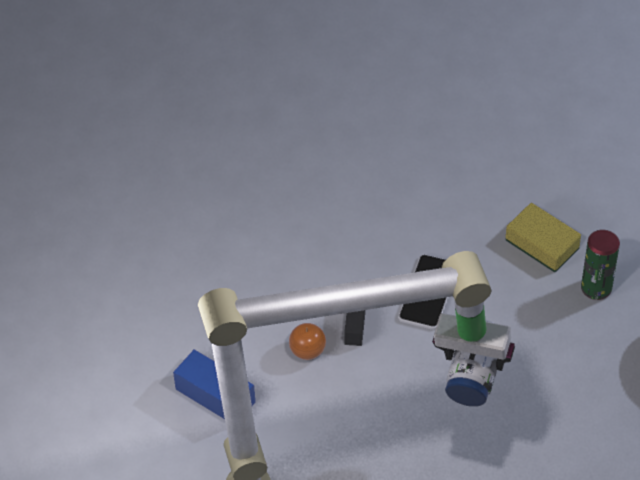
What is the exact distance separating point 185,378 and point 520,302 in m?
0.587

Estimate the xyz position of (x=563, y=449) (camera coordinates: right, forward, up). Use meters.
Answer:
(0.390, 3.120, -0.335)

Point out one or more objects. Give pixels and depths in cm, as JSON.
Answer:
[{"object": "sponge", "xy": [543, 237], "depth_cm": 333.0}]

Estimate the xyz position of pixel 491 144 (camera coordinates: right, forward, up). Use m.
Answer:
(0.309, 3.510, 0.172)

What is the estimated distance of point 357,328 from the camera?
3.224 metres

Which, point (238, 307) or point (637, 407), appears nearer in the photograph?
point (238, 307)

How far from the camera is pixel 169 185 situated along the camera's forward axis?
3467 mm

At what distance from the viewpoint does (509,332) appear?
113.52 inches

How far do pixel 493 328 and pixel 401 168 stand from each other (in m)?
0.657

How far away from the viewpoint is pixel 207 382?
3146 mm

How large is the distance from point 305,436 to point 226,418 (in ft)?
0.961

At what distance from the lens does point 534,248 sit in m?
3.328

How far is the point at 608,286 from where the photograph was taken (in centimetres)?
326.9

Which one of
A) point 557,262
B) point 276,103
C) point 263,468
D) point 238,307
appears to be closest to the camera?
point 238,307

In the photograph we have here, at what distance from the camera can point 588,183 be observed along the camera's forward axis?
11.322ft

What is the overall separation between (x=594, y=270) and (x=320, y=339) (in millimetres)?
469

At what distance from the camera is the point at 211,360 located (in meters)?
3.172

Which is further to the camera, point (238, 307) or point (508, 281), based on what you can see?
point (508, 281)
